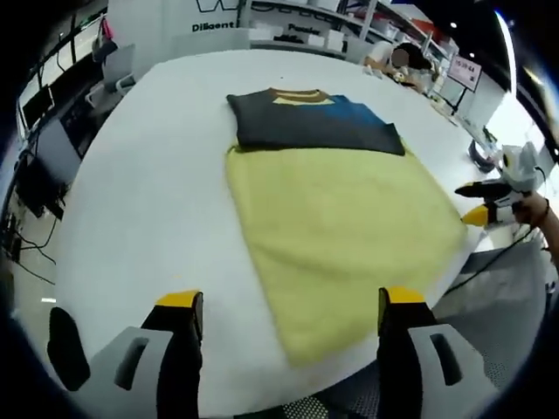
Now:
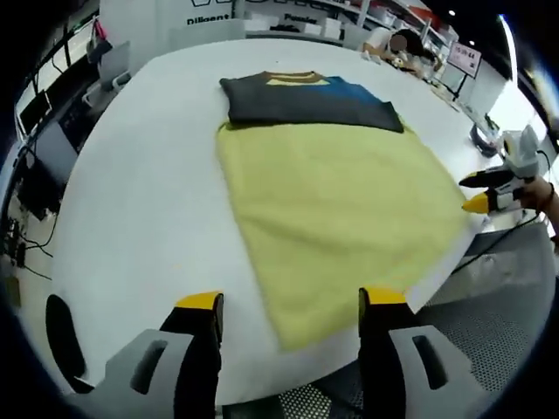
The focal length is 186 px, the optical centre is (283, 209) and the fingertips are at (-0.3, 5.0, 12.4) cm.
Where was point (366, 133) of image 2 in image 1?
[369, 157]
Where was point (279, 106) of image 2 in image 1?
[286, 129]
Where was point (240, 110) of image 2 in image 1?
[248, 132]
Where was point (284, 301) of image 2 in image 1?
[291, 322]
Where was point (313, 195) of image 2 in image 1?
[317, 222]
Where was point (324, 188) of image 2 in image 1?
[328, 217]
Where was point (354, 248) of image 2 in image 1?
[354, 273]
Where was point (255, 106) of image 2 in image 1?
[263, 128]
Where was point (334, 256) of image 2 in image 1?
[335, 281]
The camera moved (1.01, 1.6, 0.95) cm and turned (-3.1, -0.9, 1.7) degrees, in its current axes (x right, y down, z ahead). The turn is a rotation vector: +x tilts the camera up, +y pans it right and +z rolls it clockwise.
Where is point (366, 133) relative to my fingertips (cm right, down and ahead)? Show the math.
In image 1: (369, 157)
Lens distortion: too large to triangulate
Estimated depth ≈ 24.0 cm
Right of the camera ≈ 12.3 cm
Down from the camera ≈ -11.4 cm
Offset = (right, down, depth) - fingertips = (12.3, -11.4, 24.0) - (-0.3, 5.0, 12.4) = (12.6, -16.4, 11.6) cm
Between the fingers? no
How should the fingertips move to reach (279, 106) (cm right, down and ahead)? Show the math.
In image 1: (286, 129)
Lens distortion: too large to triangulate
Estimated depth ≈ 23.6 cm
Right of the camera ≈ -0.7 cm
Down from the camera ≈ -14.7 cm
Offset = (right, down, depth) - fingertips = (-0.7, -14.7, 23.6) - (-0.3, 5.0, 12.4) = (-0.4, -19.7, 11.2) cm
Between the fingers? no
